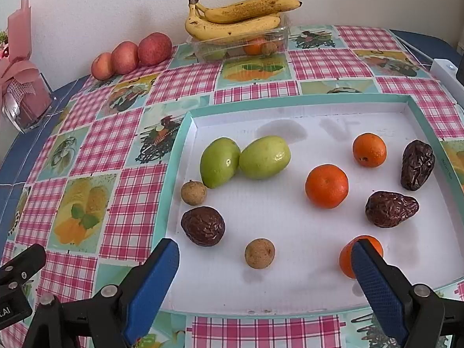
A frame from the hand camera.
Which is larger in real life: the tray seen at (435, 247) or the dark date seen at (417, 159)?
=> tray
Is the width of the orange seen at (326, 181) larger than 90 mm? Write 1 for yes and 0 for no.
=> 0
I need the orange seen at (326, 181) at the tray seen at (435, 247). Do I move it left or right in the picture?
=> right
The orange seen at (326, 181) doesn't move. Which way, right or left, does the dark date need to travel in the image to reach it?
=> left
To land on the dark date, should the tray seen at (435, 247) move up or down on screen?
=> up
